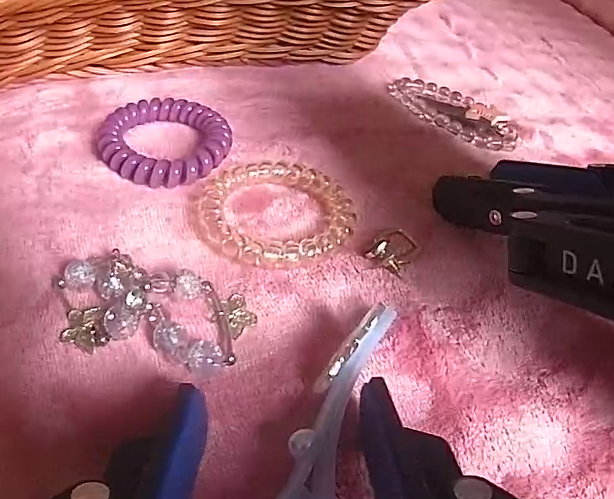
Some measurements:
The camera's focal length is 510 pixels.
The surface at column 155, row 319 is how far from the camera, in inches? Looks like 5.4in.
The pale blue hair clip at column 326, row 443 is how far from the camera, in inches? Looks like 4.5in.
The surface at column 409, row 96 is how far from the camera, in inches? Looks like 10.2in.
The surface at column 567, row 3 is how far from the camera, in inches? Looks like 22.4in.
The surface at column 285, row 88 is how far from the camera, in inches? Looks like 9.5in.
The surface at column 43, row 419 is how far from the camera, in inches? Looks like 4.3in.
